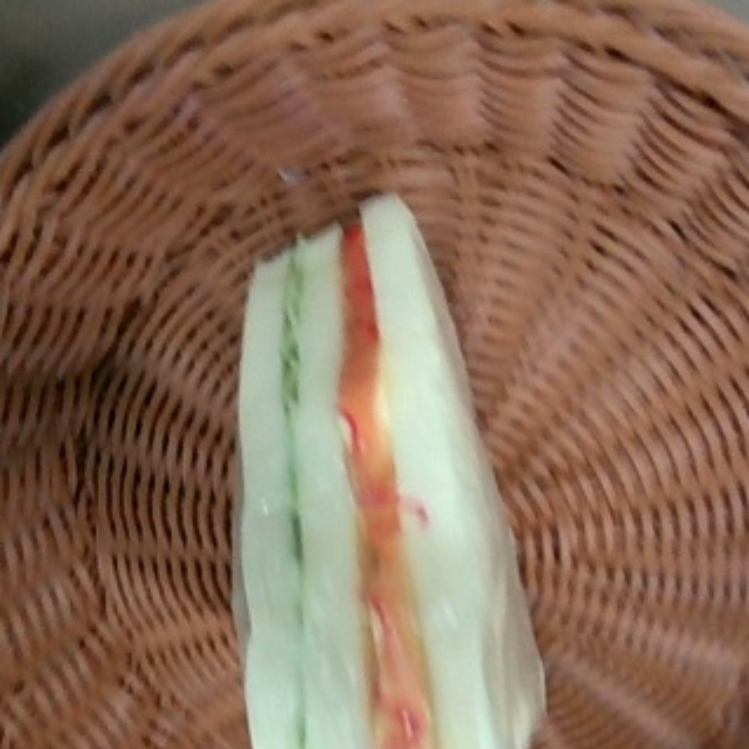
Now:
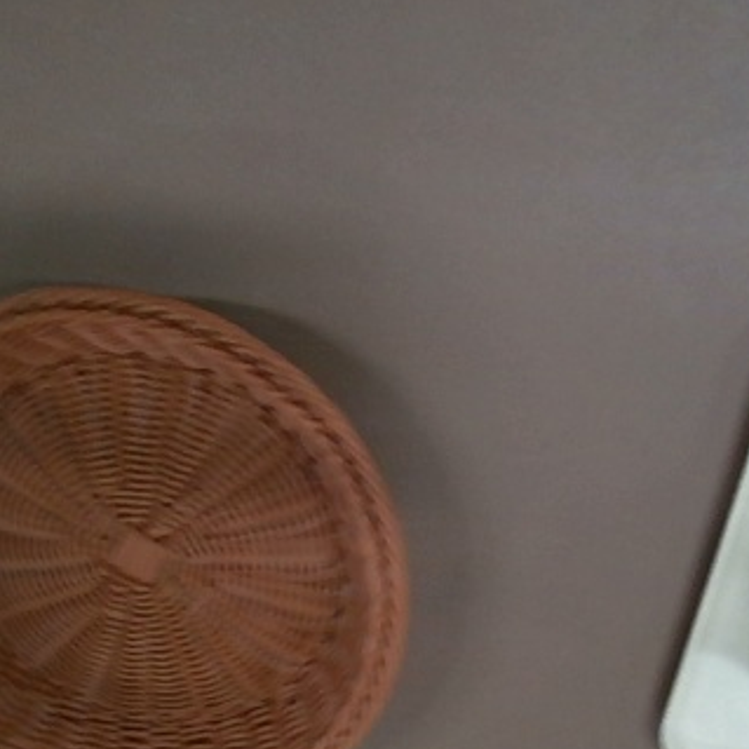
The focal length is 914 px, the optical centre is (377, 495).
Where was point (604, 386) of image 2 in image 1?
out of view
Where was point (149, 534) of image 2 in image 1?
hidden
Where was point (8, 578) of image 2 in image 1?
[158, 491]
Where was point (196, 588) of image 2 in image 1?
hidden
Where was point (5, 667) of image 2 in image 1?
[87, 637]
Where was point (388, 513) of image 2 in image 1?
out of view
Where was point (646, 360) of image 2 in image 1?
out of view
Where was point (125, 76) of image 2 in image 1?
out of view
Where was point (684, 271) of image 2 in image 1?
out of view
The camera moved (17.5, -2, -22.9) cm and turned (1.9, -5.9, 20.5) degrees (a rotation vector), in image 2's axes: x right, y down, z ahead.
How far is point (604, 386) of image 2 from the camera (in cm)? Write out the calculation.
In image 1: out of view, so can't triangulate
Depth by eye ≈ 45.4 cm
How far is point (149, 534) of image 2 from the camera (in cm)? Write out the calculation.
In image 1: hidden, so can't triangulate
Depth by eye ≈ 48.9 cm
